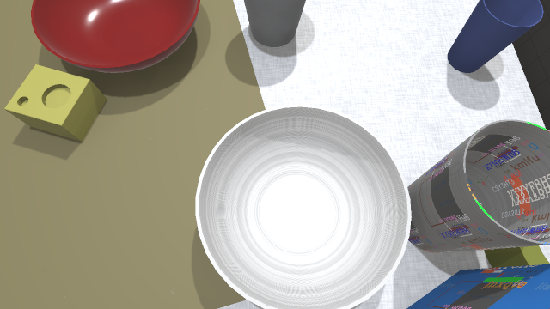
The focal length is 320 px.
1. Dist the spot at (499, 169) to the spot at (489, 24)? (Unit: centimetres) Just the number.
16.1
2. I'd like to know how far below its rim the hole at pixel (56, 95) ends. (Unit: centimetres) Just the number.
0.6
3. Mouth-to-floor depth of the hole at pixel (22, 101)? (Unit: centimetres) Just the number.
0.7
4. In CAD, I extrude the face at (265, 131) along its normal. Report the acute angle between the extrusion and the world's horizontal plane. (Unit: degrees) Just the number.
29
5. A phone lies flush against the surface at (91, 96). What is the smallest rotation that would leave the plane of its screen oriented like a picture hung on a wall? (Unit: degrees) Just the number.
0
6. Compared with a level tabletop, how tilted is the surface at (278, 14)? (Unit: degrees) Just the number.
82
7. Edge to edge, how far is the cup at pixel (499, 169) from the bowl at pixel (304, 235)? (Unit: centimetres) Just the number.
0.8
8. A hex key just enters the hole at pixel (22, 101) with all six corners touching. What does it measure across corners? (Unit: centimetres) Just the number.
1.1
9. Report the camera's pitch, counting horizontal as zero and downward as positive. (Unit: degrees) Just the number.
68
